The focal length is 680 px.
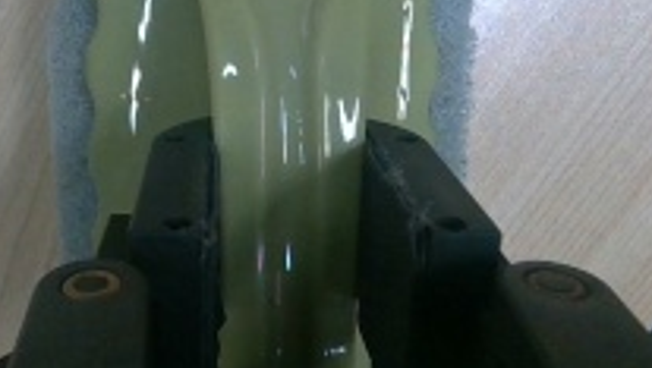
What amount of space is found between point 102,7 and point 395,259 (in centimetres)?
6.5

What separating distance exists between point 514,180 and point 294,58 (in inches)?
3.30

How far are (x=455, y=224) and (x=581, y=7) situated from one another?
0.096 metres

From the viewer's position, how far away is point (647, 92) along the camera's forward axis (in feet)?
0.542

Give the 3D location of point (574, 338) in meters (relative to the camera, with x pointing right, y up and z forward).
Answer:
(0.023, -0.014, 0.069)

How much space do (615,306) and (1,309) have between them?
12.9cm

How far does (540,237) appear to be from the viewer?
170mm

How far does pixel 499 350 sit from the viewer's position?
0.248ft

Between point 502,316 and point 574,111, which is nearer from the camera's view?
point 502,316

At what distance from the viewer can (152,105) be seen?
0.382 feet

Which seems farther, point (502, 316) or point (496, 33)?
point (496, 33)

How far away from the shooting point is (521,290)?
76mm

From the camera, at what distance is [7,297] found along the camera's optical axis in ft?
0.489

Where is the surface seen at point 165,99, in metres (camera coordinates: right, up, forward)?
(-0.028, 0.015, 0.116)

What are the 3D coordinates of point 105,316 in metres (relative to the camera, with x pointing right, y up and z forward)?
(-0.022, -0.013, 0.066)

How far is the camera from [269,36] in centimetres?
9.7

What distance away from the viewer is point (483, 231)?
0.260ft

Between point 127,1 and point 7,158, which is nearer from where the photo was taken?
point 127,1

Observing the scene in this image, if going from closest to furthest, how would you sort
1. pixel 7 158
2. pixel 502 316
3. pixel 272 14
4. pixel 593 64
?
pixel 502 316 → pixel 272 14 → pixel 7 158 → pixel 593 64

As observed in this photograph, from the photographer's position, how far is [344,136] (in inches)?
3.94

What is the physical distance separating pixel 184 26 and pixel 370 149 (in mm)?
37

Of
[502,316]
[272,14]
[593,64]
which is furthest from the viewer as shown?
[593,64]
